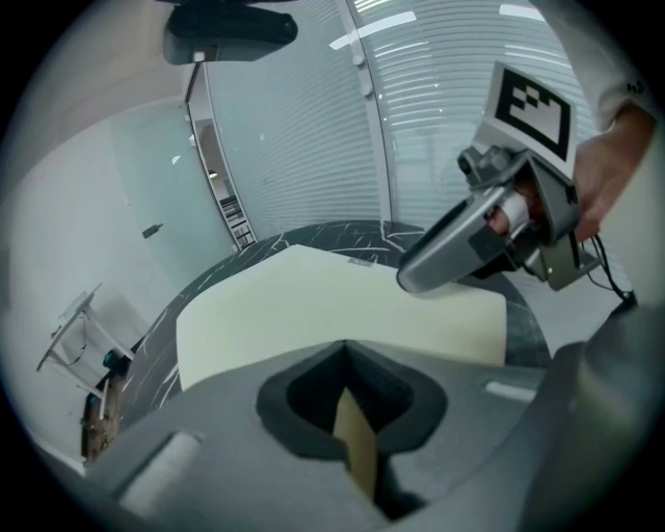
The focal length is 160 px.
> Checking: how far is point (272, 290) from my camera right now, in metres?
0.156 metres
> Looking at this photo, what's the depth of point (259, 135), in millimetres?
564 millimetres
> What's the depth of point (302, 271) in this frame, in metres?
0.174 metres
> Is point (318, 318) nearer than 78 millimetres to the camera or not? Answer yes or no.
No
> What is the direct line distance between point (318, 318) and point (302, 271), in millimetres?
63 millimetres
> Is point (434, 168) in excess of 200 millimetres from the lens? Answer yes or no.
Yes
